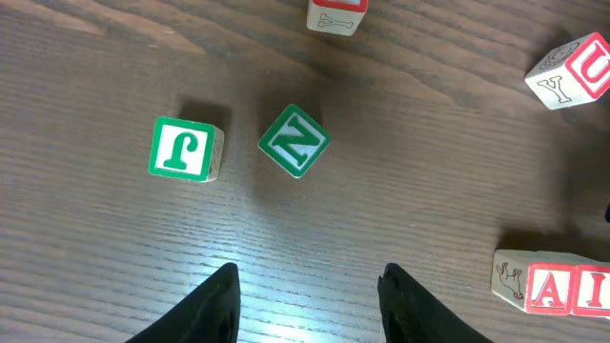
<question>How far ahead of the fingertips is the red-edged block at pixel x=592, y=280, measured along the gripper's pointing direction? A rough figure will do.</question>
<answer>7 centimetres</answer>
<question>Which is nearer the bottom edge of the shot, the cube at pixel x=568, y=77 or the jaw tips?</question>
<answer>the jaw tips</answer>
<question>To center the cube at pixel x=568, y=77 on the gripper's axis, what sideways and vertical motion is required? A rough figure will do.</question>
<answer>right by 15 centimetres and up by 4 centimetres</answer>
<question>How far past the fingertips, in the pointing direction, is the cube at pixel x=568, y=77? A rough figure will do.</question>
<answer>12 centimetres</answer>
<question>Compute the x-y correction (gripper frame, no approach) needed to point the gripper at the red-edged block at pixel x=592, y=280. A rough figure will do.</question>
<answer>right by 17 centimetres and down by 7 centimetres</answer>
